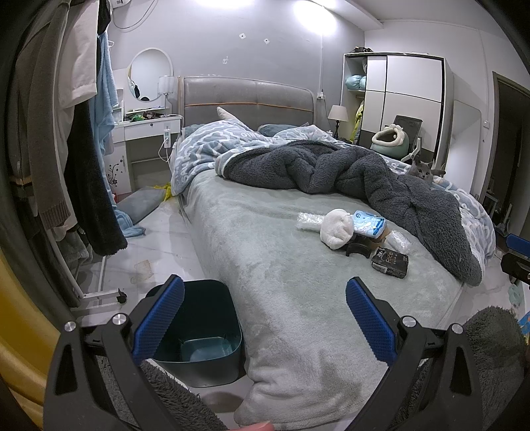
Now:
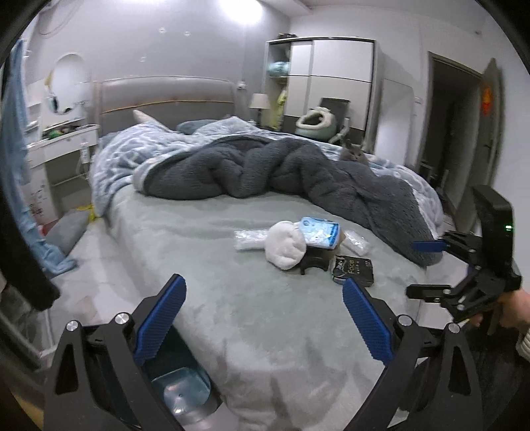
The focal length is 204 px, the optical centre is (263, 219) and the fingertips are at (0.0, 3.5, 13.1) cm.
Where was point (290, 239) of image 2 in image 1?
[341, 223]
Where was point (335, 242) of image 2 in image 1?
[379, 232]
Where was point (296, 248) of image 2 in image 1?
[345, 231]
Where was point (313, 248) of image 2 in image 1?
[360, 235]
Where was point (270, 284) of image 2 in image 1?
[318, 257]
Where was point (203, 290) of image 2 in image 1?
[262, 253]
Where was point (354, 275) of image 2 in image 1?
[390, 264]
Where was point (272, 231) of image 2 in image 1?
[328, 215]
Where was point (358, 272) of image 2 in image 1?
[394, 263]
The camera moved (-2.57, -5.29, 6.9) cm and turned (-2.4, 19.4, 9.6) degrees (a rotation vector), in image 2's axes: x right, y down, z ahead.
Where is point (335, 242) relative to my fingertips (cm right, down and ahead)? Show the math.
Match in image 1: (379, 232)
Lens distortion: too large to triangulate
Depth ≈ 31.5 cm
Right of the camera ≈ 11.8 cm
Down from the camera ≈ 3.7 cm
Offset = (right, down, depth) − fingertips = (11.8, 3.7, 31.5) − (0.0, 3.5, 13.1) = (11.8, 0.2, 18.4) cm
If I closed now, would that point be between the fingertips? no
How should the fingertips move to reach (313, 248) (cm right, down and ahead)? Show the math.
Match in image 1: (360, 235)
Lens distortion: small
Corrected for the turn = (360, 235) rotated by (2.4, -19.4, -9.6) degrees = (285, 216)
Disparity in y = 216 − 248 = -32 px
Pixels from centre = 216 − 219 = -3 px
Depth = (focal length × move down − pixels from centre × move ahead) / disparity = (204 × (-5.29) − (-3) × 6.9) / (-32) = (-1079.16 − (-20.7)) / (-32) = -1058.46 / (-32) = 33.1 cm
Right of the camera ≈ 8.3 cm
Down from the camera ≈ 4.8 cm
Offset = (right, down, depth) − fingertips = (8.3, 4.8, 33.1) − (0.0, 3.5, 13.1) = (8.3, 1.3, 20.0) cm
If I closed now, would that point be between the fingertips? no
